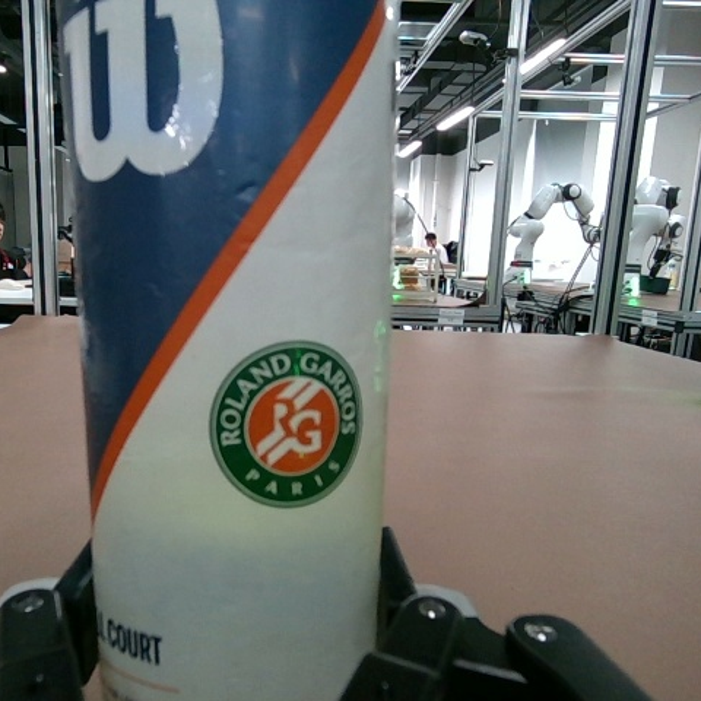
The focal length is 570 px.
| gripper line to the can at (230, 123), vertical (wrist cam) (centimeters; count down as positive) | -10.5 |
